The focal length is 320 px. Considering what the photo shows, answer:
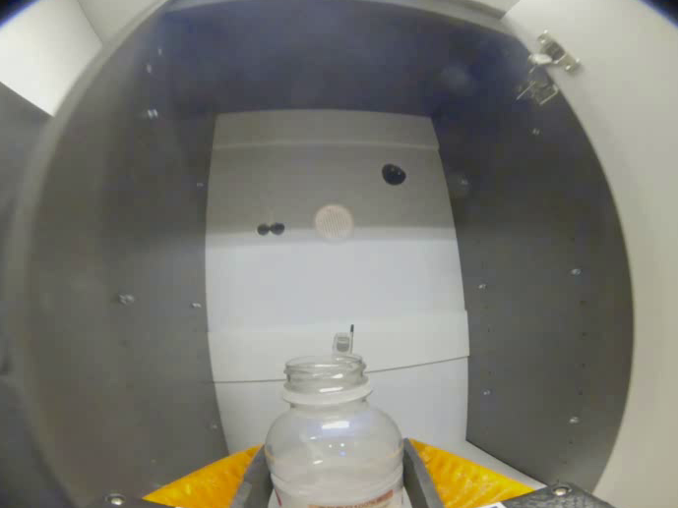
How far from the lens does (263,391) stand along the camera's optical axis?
33.0cm

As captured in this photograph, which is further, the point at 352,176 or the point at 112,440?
the point at 352,176

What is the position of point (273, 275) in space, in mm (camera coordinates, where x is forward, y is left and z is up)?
(360, 77, -28)

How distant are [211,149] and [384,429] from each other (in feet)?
1.349

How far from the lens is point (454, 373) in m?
0.361

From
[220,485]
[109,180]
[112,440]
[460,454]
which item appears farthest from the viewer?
[460,454]

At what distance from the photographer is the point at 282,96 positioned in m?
0.386

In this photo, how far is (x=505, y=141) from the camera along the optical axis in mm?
286

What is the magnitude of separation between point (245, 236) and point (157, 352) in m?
0.197

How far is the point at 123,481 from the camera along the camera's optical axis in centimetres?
10.3

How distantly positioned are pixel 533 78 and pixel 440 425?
0.476 meters

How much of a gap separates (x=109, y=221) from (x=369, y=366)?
12.47 inches

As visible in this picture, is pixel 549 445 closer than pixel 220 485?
No

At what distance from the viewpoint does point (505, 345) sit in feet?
0.982

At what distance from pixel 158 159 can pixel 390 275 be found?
0.950ft

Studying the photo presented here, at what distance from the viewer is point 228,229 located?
365 mm

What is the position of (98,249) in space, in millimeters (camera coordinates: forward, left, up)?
(146, 141, 7)

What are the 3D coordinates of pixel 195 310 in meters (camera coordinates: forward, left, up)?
(0.304, 0.153, -0.065)

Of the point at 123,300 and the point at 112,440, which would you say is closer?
the point at 112,440

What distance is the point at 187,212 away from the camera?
302 millimetres

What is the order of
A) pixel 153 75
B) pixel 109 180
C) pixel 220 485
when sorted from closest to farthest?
pixel 220 485 → pixel 109 180 → pixel 153 75

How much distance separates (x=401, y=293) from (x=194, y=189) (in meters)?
0.281

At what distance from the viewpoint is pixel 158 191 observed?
0.233 meters
